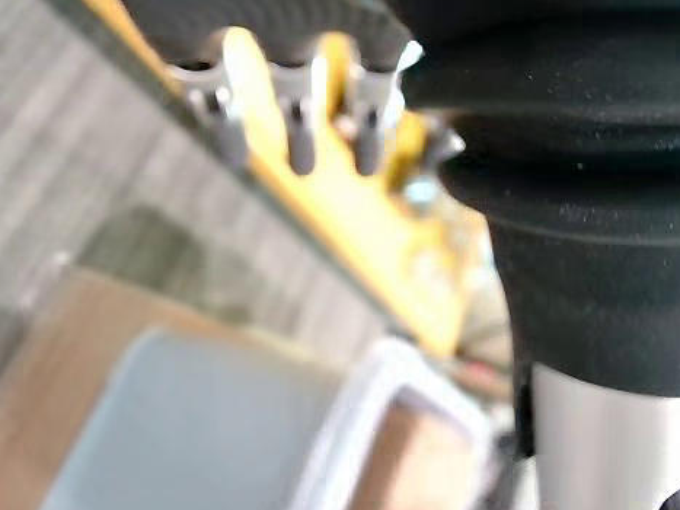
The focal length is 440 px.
Q1. How far from the camera would you say point [104, 344] is? No need to be exact.
A1. 17 inches

Q2. What depth would a depth sensor at the camera report for point [141, 235]? No need to be exact.
A2. 27 inches

Q3. Camera distance of point [0, 312]? No need to be exact.
A3. 21 inches

